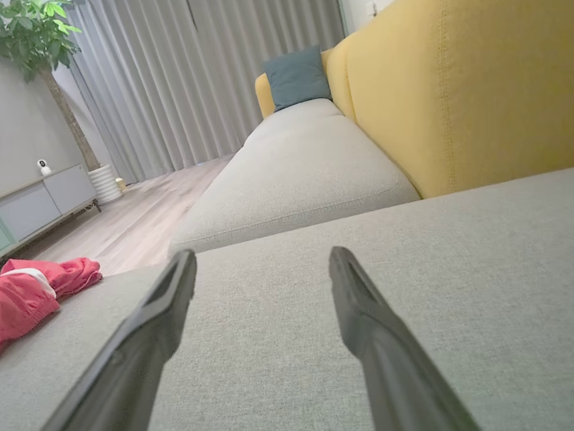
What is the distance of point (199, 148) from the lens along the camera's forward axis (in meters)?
3.908

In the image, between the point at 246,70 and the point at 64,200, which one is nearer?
the point at 64,200

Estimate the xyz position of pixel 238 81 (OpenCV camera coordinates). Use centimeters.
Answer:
(-53.2, -145.6, 364.6)

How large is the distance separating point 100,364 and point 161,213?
2.434m

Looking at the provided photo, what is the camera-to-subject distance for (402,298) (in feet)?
0.933

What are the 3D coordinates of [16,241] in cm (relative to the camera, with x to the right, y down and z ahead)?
(-190.2, 18.0, 213.8)

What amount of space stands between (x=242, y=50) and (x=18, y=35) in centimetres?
204.0

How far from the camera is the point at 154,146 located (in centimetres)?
391.0

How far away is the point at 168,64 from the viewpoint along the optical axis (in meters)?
3.592

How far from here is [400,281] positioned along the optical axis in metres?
0.304

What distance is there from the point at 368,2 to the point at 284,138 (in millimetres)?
1476

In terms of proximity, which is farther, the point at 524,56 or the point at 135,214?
the point at 135,214

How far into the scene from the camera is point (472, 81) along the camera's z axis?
518 millimetres

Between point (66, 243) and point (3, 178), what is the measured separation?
0.810 metres

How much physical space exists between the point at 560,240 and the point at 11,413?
538 millimetres

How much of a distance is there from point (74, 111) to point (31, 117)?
61.6 cm

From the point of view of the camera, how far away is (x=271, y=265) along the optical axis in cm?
39.6

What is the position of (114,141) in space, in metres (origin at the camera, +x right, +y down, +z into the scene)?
(-2.106, -0.906, 3.910)

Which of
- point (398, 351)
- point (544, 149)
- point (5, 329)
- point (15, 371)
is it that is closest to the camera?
point (398, 351)

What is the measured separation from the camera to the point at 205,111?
3755 mm

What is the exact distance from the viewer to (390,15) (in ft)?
2.494

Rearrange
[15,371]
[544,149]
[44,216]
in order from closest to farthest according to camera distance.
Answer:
[15,371], [544,149], [44,216]
